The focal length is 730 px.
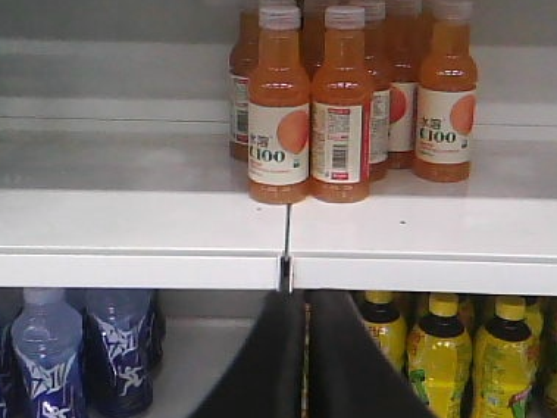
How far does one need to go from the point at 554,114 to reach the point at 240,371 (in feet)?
3.061

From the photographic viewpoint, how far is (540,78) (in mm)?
925

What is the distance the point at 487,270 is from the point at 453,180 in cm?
18.3

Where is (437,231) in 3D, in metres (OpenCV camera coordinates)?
(0.151, 0.022, 0.692)

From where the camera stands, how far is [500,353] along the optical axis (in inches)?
29.60

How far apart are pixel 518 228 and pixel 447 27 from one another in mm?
226

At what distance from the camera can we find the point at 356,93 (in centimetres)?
71.0

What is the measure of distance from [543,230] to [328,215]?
0.677 ft

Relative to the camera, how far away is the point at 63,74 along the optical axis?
947mm

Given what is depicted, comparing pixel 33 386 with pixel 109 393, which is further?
pixel 109 393

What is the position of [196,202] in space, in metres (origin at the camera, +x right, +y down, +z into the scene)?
(-0.084, -0.007, 0.750)

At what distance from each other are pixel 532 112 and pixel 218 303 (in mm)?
516

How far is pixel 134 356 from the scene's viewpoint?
0.872 metres

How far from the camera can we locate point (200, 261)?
649 mm

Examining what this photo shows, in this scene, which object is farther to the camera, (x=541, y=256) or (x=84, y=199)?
(x=84, y=199)

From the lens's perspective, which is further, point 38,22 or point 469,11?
point 38,22

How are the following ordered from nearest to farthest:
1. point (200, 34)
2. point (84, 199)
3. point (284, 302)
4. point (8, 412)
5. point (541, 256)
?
1. point (284, 302)
2. point (541, 256)
3. point (84, 199)
4. point (8, 412)
5. point (200, 34)

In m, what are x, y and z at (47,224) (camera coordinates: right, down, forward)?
(-0.217, 0.014, 0.702)

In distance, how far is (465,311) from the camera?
2.521 ft

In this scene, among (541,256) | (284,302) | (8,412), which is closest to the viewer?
(284,302)

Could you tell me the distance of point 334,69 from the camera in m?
0.709

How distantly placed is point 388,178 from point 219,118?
25.8cm

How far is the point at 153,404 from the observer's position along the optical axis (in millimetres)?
919
